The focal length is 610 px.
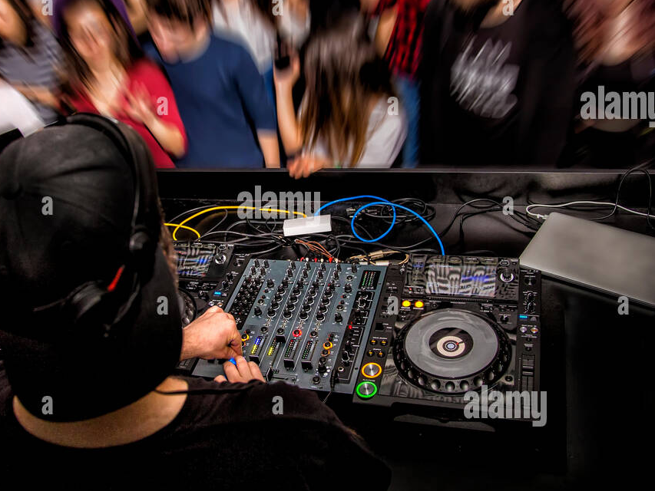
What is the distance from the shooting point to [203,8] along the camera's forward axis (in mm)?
1727

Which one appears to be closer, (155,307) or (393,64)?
(155,307)

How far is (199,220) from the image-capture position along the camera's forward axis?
2.02 metres

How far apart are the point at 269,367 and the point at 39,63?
130 centimetres

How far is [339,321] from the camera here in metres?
1.43

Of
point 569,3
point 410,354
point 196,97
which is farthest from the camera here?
point 196,97

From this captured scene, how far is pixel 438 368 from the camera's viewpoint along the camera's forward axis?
4.15ft

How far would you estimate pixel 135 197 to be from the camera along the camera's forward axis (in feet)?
2.79

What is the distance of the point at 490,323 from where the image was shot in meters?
1.35

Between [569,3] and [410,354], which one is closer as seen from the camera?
[410,354]

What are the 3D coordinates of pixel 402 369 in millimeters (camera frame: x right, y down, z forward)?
(155, 259, 1292)

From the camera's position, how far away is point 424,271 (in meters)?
1.55

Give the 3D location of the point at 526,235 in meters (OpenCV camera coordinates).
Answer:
(0.57, -0.03, 1.82)

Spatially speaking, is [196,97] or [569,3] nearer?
[569,3]

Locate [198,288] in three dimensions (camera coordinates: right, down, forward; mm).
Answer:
(-346, 114, 1616)

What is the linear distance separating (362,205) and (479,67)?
1.79 ft

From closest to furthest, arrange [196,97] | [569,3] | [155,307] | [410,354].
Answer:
[155,307] → [410,354] → [569,3] → [196,97]

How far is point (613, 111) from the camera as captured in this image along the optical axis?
5.58 feet

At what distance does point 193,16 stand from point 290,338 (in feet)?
3.25

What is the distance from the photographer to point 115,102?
1.94 meters

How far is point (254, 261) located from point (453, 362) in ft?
2.06

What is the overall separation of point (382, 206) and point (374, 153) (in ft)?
0.57

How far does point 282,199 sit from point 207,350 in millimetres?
809
